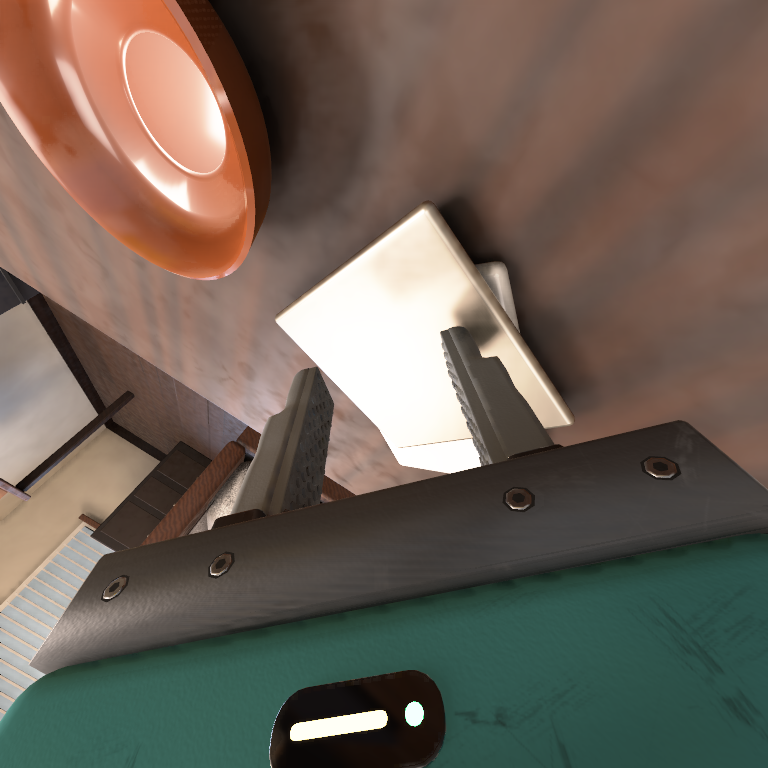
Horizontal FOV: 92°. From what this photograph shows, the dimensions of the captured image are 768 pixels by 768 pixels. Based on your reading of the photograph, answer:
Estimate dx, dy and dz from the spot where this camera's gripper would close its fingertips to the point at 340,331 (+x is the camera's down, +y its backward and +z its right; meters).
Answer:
(-0.019, -0.026, -0.021)

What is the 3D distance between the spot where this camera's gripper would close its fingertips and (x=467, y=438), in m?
0.07

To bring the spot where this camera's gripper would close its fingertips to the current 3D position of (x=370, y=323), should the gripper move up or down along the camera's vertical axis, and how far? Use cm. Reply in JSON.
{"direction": "up", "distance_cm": 2.1}

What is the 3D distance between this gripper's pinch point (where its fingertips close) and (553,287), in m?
0.07

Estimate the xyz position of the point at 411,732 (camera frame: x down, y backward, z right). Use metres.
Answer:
(0.035, -0.037, 0.003)

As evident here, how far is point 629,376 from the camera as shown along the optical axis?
0.477 feet

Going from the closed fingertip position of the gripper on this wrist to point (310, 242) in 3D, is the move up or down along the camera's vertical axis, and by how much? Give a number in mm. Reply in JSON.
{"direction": "up", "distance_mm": 57}

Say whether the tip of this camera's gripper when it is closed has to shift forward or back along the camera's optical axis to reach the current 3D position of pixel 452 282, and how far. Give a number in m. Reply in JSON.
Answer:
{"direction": "back", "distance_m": 0.019}

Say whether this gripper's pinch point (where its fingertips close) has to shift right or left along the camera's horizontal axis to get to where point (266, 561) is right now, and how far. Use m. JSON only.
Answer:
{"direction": "left", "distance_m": 0.019}

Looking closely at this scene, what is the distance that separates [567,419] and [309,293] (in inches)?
4.94

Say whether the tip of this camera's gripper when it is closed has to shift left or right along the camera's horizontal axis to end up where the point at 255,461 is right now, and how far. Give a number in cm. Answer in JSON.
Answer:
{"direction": "left", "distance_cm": 3.7}

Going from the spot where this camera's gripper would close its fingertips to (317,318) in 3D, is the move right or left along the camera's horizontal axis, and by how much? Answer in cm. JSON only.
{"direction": "left", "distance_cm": 3.2}

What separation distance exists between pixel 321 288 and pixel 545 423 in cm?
11.5

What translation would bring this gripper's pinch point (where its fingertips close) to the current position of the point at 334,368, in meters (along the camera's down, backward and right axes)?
(-0.002, -0.050, -0.027)

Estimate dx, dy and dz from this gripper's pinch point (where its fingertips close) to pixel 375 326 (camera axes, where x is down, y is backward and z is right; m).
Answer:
(-0.020, -0.013, -0.004)

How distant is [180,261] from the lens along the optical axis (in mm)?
164

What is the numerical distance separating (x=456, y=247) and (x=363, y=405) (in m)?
0.11

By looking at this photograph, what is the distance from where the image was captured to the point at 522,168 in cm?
11.2

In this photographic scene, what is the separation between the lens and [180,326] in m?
0.27

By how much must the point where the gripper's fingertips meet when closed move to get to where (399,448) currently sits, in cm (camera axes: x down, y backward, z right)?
(4.9, -9.3, 1.0)
